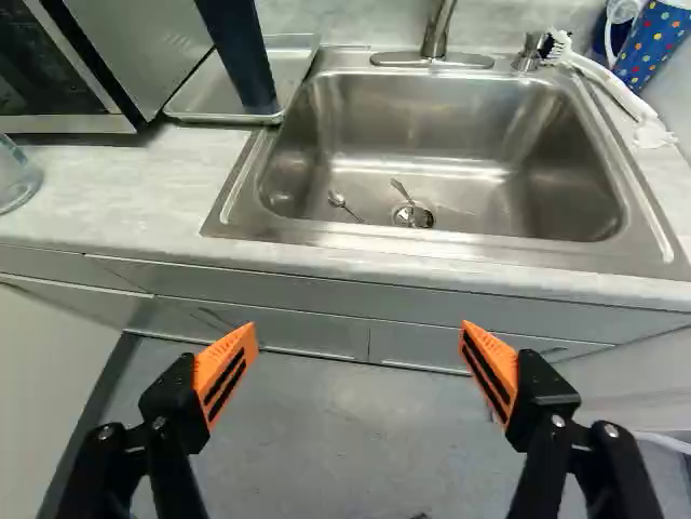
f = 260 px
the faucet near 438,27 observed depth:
478 mm
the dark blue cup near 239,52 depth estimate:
412 mm
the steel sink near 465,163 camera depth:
664 mm
